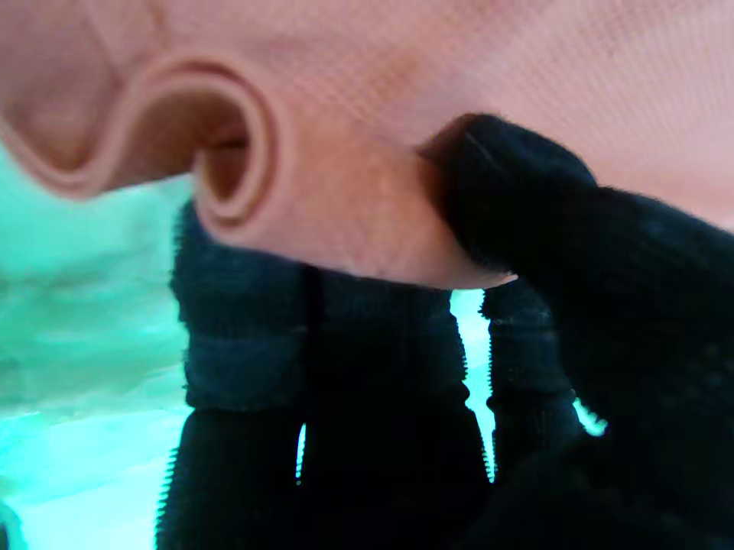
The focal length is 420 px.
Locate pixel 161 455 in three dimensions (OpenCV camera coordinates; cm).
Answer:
(-9.4, 8.4, 20.5)

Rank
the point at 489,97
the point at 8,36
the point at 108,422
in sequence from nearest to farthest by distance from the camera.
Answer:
the point at 8,36
the point at 489,97
the point at 108,422

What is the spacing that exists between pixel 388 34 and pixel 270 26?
17 millimetres

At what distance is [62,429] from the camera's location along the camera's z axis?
5.88 inches

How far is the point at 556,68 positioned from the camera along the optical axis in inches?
3.02

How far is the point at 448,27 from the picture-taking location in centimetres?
6.5

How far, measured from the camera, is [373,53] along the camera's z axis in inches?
2.59

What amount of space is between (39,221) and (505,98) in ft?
0.279

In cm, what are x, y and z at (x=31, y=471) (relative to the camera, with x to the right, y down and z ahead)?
(-12.5, 7.4, 17.2)

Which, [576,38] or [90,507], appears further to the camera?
[90,507]

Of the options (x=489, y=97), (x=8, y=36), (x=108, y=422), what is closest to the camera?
(x=8, y=36)

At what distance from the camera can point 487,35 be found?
0.067m

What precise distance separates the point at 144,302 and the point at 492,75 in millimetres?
89

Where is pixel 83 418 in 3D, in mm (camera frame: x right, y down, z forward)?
(-91, 47, 148)

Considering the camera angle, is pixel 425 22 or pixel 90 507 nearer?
pixel 425 22

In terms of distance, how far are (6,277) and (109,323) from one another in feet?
0.079

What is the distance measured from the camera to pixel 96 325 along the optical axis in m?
0.104

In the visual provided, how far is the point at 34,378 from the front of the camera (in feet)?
0.382

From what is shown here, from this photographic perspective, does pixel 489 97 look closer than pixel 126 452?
Yes

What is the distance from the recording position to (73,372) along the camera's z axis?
0.391ft

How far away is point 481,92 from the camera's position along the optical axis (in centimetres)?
7.7

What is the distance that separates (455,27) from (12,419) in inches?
6.19

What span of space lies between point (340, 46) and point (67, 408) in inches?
5.34
